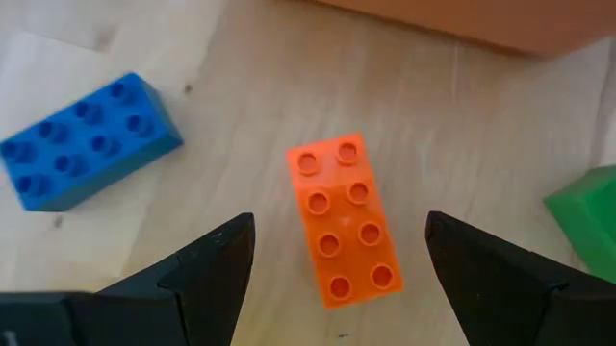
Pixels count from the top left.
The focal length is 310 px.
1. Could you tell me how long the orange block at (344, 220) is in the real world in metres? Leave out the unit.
0.061
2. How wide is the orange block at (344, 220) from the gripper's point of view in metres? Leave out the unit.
0.030
